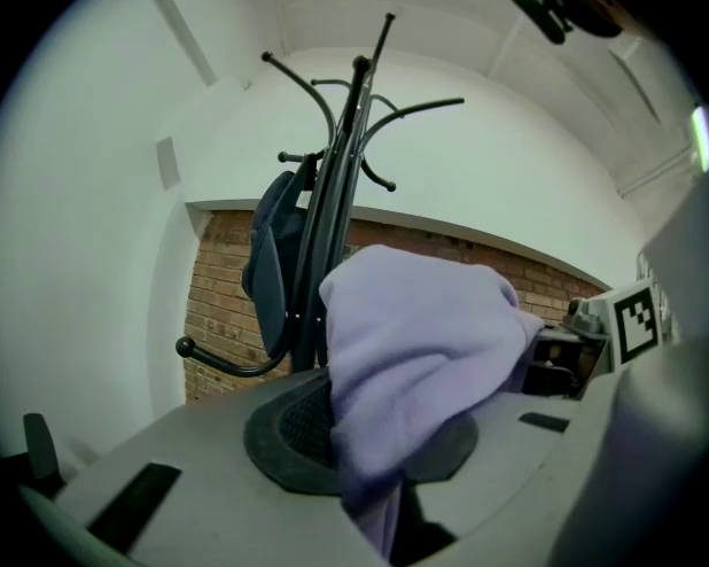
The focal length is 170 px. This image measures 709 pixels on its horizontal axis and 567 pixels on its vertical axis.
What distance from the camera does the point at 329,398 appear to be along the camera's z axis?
86mm

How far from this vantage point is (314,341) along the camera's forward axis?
0.195 meters

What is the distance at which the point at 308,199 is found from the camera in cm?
22.3

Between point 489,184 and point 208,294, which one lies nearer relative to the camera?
point 489,184

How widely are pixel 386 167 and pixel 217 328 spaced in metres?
0.923

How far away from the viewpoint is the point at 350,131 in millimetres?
199

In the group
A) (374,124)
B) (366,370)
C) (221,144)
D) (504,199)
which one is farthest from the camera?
(221,144)

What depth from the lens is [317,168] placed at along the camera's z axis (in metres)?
0.240

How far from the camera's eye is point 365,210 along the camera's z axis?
1.762ft

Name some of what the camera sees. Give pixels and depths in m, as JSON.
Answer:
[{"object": "cloth", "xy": [413, 359], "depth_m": 0.076}]

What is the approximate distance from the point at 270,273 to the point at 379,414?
15.4 centimetres

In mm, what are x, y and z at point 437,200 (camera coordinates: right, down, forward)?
(273, -273, 506)

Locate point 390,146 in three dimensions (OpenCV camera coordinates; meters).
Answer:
(0.135, -0.510, 0.539)

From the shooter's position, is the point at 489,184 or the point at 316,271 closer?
the point at 316,271

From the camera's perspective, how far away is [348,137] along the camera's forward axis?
0.211 metres

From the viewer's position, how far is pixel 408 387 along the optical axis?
0.072 metres

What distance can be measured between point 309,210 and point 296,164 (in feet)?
1.640

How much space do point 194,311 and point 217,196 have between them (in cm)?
52.7
